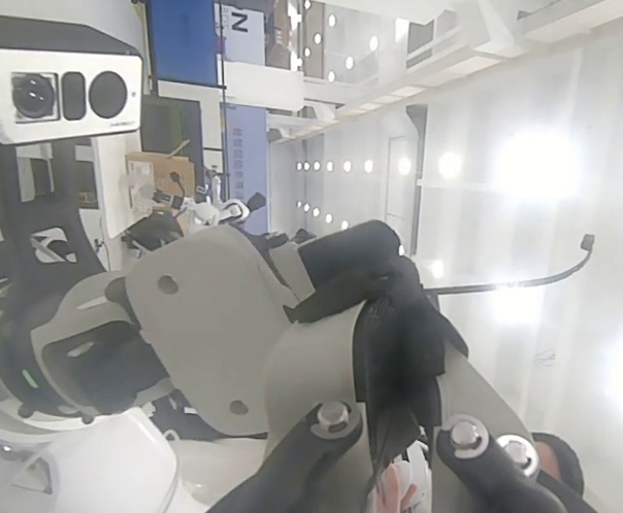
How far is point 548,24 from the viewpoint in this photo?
328.1 cm

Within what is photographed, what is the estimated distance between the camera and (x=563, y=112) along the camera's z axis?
3.53 m

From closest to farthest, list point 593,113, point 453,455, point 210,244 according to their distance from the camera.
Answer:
point 453,455, point 210,244, point 593,113

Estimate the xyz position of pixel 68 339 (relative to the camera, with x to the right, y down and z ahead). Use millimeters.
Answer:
(-88, 34, 195)

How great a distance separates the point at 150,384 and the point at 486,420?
5.71 inches

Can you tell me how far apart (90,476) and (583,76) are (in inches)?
160.34

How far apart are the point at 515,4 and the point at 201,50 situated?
136.84 inches

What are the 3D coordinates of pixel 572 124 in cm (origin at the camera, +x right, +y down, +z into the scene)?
(205.8, -103.2, 340.0)

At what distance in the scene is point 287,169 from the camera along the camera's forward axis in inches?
300.48

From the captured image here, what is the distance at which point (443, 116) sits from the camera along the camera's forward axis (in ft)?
18.80

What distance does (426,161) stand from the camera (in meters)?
6.06

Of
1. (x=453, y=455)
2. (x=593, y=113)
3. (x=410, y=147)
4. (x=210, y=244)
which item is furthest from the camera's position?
(x=410, y=147)

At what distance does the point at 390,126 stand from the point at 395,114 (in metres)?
0.17

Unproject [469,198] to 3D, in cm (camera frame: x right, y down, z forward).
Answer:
(185.2, -65.4, 513.6)

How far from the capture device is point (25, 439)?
10.72 inches

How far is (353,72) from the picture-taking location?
22.741 ft

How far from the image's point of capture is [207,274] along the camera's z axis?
0.16 metres

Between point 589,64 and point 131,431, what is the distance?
4.03m

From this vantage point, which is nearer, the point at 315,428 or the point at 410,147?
the point at 315,428

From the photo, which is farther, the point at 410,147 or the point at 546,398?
the point at 410,147

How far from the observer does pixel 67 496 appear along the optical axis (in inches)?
11.96

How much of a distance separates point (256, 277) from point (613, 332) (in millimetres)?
3635
